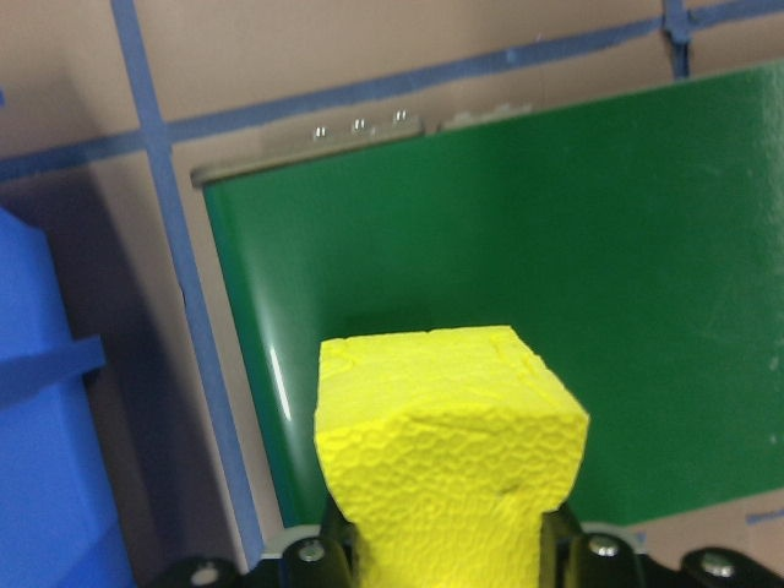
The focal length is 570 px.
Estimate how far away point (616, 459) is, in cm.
20.2
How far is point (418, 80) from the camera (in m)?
0.256
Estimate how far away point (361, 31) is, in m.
0.254
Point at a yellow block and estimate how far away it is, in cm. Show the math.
Position in the image: (450, 435)
Edge pixels: (320, 457), (581, 457)
Size in pixels = 581 - 320 = 261 px
Real size: about 5.8 cm
Distance from the camera = focal length * real size / size in pixels = 570 * 5.8 / 261 = 12.7 cm
